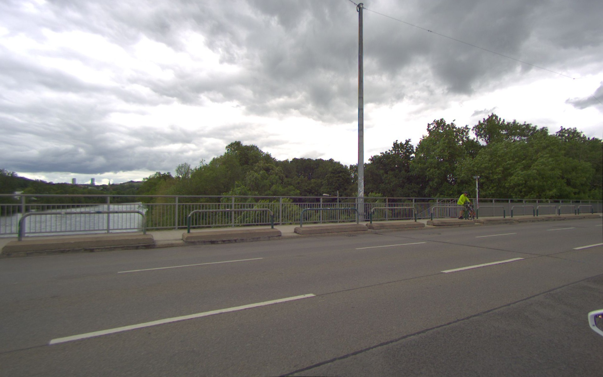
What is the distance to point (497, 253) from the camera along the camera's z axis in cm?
773

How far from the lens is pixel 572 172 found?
33.6m

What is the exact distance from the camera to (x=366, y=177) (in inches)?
2134

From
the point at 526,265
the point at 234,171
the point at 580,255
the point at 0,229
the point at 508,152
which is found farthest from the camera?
the point at 234,171

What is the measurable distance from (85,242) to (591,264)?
39.6 feet

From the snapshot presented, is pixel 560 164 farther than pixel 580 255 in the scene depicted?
Yes

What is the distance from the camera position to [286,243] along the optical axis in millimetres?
9362

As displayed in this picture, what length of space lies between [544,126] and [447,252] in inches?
2292

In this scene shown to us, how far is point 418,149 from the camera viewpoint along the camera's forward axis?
48210 mm

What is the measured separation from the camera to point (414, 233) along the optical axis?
11.9 m

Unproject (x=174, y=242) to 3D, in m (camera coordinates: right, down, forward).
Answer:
(-3.87, 1.48, 9.24)

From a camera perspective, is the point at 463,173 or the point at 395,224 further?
the point at 463,173

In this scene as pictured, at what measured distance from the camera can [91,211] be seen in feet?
35.3

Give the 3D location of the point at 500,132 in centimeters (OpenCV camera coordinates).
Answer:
(3003, -856, 4713)

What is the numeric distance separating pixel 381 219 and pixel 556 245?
8363 millimetres

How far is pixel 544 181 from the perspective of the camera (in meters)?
31.1

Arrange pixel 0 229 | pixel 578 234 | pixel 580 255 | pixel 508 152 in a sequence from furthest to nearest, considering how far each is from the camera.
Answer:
pixel 508 152 → pixel 578 234 → pixel 0 229 → pixel 580 255

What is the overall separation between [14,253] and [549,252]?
13.2 meters

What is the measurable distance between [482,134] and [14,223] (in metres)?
59.5

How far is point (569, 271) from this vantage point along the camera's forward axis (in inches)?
233

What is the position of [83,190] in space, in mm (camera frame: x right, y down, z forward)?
(-7565, 6, 10608)

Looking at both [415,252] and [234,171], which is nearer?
[415,252]

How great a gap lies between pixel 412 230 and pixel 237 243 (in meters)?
7.43
